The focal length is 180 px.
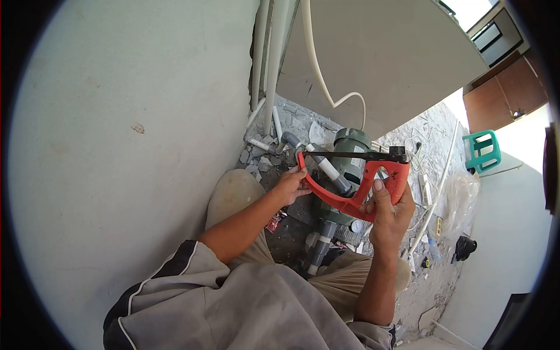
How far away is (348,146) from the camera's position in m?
0.637

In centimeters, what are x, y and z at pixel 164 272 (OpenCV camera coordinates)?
(-19.1, 16.7, 20.8)

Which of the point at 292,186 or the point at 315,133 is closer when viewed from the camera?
the point at 292,186

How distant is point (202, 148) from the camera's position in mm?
357

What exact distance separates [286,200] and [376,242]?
0.277 meters

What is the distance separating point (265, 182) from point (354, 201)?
0.521m

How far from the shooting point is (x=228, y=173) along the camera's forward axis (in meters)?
0.626

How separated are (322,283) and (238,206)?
353mm

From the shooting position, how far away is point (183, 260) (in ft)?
0.791

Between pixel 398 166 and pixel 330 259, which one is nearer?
pixel 398 166

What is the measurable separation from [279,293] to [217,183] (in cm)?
44.7

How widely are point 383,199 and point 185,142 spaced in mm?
336

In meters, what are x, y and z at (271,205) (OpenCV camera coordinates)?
(-0.029, 0.092, 0.447)

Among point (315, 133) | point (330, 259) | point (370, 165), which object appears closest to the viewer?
point (370, 165)

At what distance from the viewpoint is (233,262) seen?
1.396 feet

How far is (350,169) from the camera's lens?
603 mm

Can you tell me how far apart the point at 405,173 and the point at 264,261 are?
439 mm

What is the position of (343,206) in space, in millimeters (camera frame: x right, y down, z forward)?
(137, 84, 383)

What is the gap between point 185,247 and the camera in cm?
27.4

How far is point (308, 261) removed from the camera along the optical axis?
0.598 metres

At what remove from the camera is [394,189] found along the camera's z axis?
0.799ft

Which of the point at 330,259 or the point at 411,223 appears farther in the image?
the point at 411,223

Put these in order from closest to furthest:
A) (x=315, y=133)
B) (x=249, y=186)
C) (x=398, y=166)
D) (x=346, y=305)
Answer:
(x=398, y=166) → (x=346, y=305) → (x=249, y=186) → (x=315, y=133)
